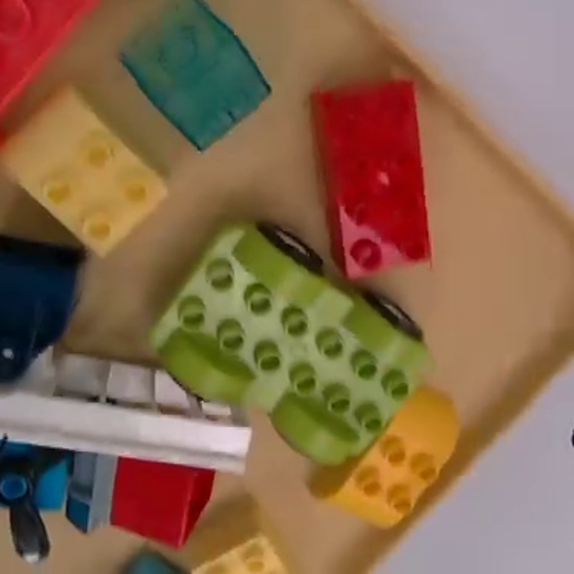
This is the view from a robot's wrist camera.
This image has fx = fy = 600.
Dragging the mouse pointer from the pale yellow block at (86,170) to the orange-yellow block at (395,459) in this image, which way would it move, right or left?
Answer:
Right
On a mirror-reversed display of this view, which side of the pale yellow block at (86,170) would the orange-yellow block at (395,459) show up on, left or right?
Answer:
Left
